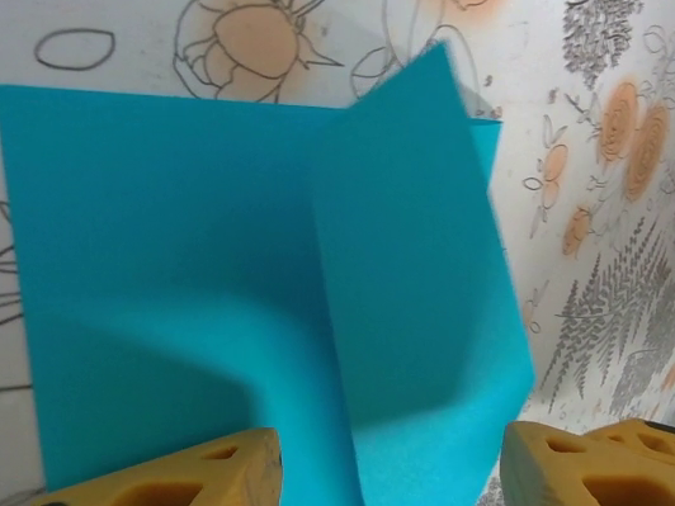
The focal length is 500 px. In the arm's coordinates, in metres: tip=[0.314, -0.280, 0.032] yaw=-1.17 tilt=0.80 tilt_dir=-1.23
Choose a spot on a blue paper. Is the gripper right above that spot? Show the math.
Blue paper: pixel (178, 322)
Where the gripper would land: (326, 401)
Offset right in the picture: about -0.025 m
Offset up in the picture: about 0.031 m
Picture right, in the arm's axes = (cos(yaw), sin(yaw)) = (cos(-1.17), sin(-1.17)) = (0.390, -0.921)
Picture up, in the arm's axes = (-sin(yaw), cos(yaw)) = (0.921, 0.390)
Move = offset right * picture right + offset up * picture up = -0.025 * (0.390, -0.921) + 0.031 * (0.921, 0.390) = (0.019, 0.035) m
Target = tip + move = (0.314, -0.280) + (0.019, 0.035) = (0.333, -0.245) m
Distance to move = sqrt(0.019^2 + 0.035^2) = 0.040 m
Lined up (within 0.02 m)? 0.040 >= 0.02, so no
